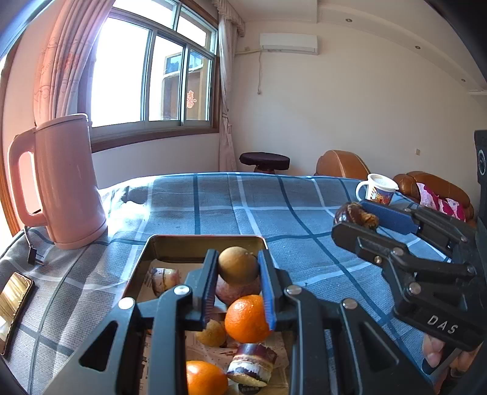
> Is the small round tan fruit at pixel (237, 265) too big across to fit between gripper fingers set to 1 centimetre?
yes
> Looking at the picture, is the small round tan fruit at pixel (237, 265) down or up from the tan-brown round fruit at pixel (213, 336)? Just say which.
up
